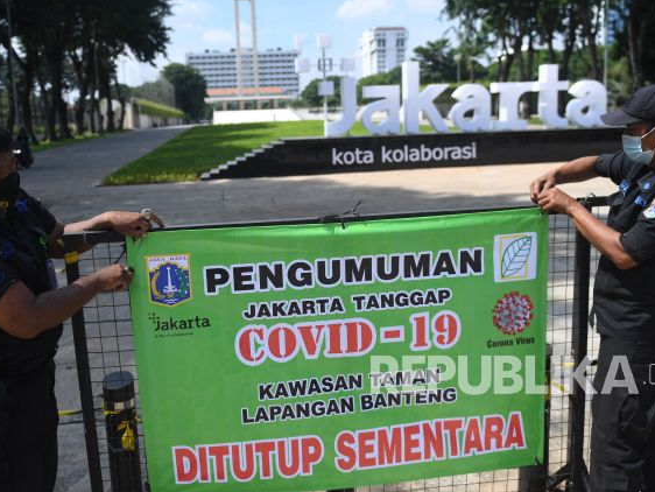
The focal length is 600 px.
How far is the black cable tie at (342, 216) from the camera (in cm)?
245.1
